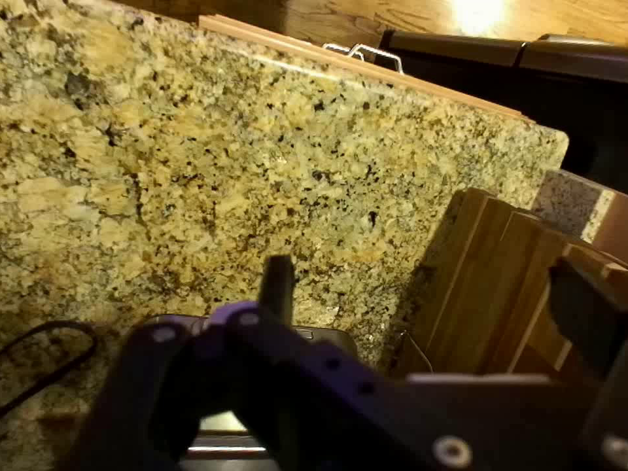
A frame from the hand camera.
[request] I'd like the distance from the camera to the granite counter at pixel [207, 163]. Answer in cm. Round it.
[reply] 55 centimetres
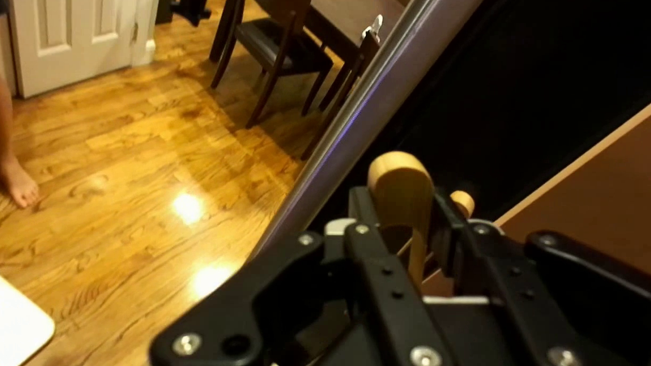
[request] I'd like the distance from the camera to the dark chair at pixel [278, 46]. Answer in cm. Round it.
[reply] 216 centimetres
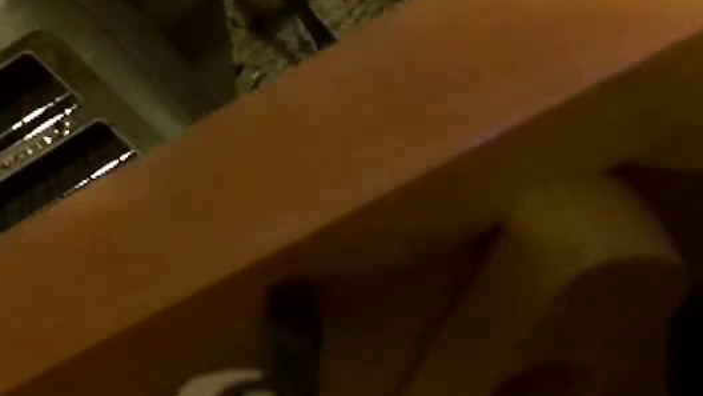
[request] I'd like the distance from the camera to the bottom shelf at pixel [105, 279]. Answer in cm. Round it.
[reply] 17 centimetres
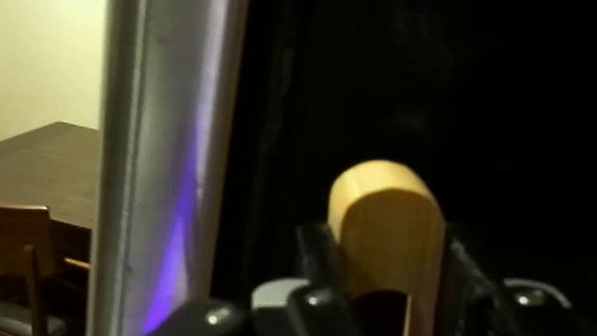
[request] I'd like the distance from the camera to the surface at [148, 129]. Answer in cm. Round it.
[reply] 21 centimetres
